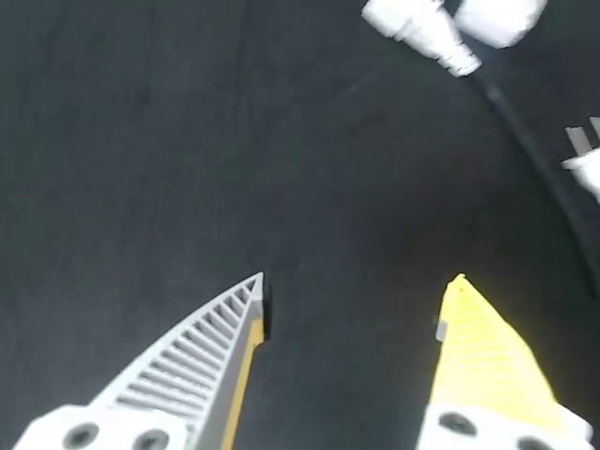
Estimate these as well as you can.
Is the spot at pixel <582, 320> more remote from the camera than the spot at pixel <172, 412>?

yep

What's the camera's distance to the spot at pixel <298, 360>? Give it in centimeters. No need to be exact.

around 21 centimeters

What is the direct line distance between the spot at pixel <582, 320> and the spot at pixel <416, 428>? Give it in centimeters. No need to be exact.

around 10 centimeters

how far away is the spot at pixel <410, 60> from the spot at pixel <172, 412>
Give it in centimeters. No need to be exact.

around 20 centimeters

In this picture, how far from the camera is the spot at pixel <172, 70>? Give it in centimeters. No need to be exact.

around 22 centimeters

